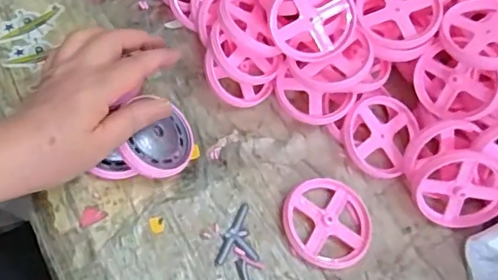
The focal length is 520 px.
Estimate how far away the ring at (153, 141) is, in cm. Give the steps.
Edges: (130, 168), (188, 121)
Physical span ≈ 5.6 cm
Apparent span = √((188 − 130)² + (168 − 121)²) = 75 px
Depth = focal length × physical span / apparent span = 520 × 5.6 / 75 = 38.8 cm
